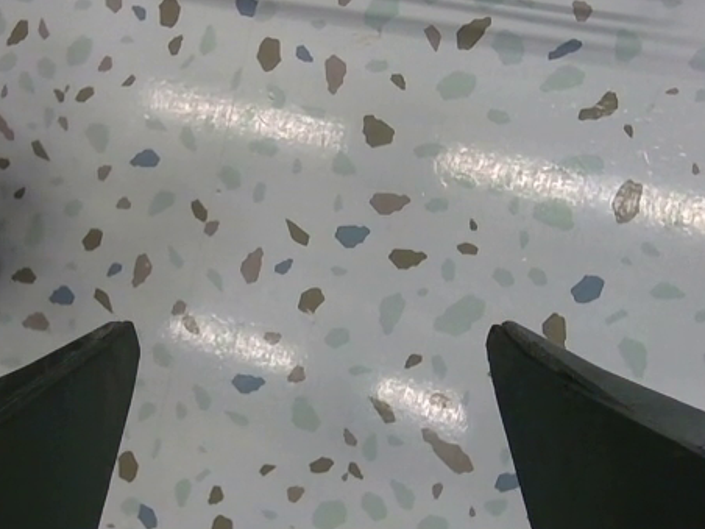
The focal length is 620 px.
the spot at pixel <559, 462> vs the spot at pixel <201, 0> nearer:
the spot at pixel <559, 462>
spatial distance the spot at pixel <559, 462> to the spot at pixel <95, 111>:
35.0cm
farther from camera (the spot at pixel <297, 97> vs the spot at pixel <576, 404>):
the spot at pixel <297, 97>
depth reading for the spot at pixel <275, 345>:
34.3cm
